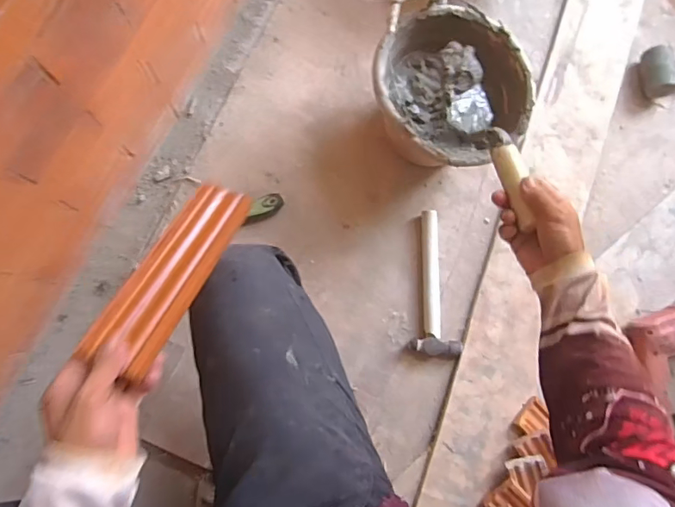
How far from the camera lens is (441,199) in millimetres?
897

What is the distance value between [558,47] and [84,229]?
0.933 m

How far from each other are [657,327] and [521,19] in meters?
0.632

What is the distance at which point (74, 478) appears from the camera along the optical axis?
352 millimetres

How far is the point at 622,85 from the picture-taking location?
95.2 centimetres

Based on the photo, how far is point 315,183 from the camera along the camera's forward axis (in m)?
0.881

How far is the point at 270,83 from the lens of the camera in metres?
0.910

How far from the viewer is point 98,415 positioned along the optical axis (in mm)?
373

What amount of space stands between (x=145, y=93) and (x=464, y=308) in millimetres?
637

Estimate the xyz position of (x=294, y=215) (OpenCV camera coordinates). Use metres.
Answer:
(-0.078, -0.068, 0.872)

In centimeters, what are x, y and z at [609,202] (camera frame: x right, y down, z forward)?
(51.6, -9.7, 92.6)

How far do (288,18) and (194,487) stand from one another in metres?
0.848

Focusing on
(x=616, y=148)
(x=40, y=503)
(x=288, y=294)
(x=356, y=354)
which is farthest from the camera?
(x=616, y=148)

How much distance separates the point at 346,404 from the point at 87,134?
1.627 ft

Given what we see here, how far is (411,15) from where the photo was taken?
0.777 meters

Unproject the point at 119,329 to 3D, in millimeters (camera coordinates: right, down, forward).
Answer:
(-192, 67, 429)

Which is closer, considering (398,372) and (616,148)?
(398,372)

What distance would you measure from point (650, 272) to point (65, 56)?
3.248ft

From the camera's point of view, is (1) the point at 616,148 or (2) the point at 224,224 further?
(1) the point at 616,148

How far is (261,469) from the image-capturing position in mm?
522

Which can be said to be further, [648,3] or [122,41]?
[648,3]

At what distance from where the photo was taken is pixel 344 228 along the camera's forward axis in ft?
2.910

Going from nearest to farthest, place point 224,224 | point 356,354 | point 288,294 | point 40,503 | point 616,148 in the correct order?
point 40,503
point 224,224
point 288,294
point 356,354
point 616,148
